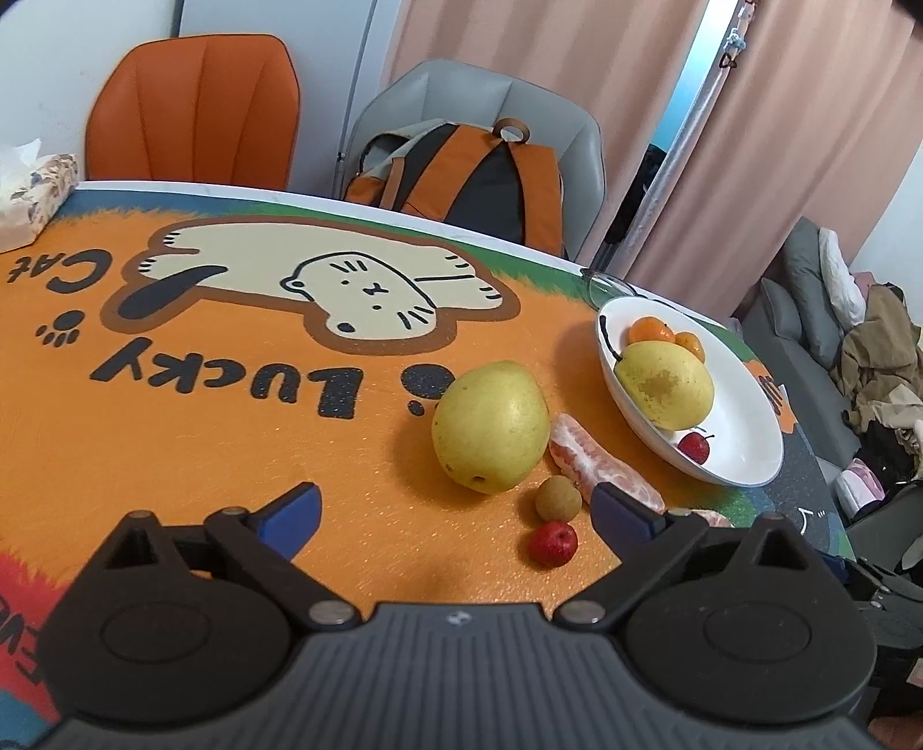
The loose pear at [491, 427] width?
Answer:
0.063 m
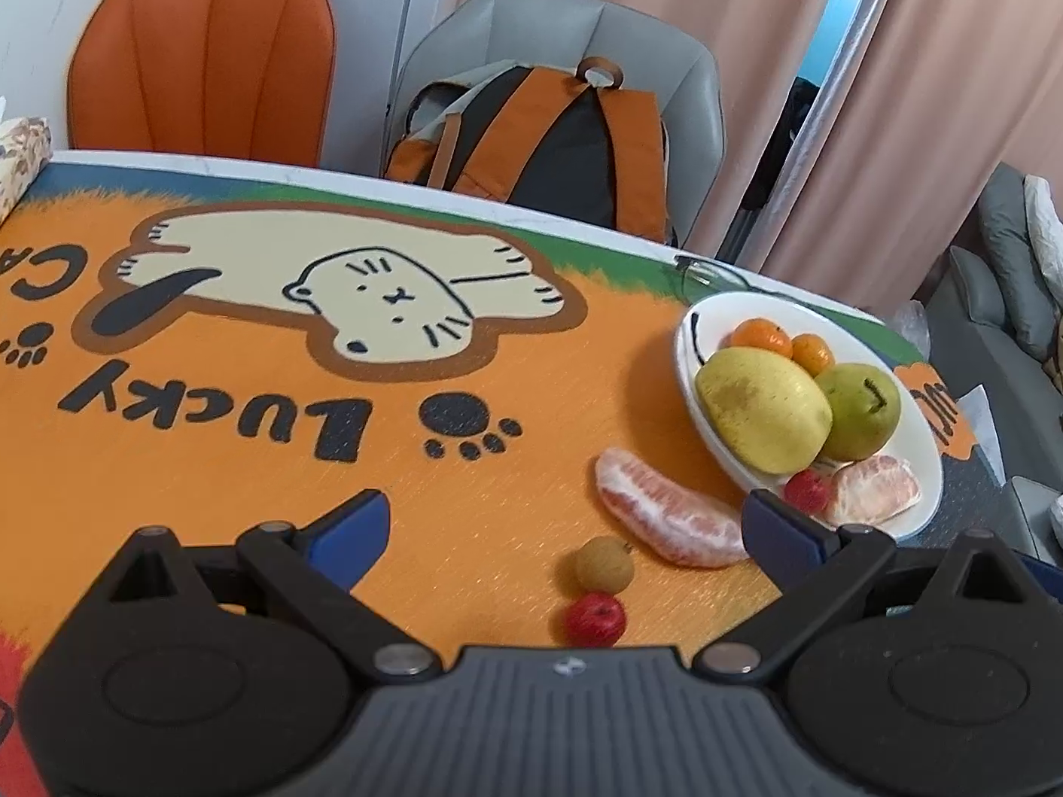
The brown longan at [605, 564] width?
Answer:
0.027 m
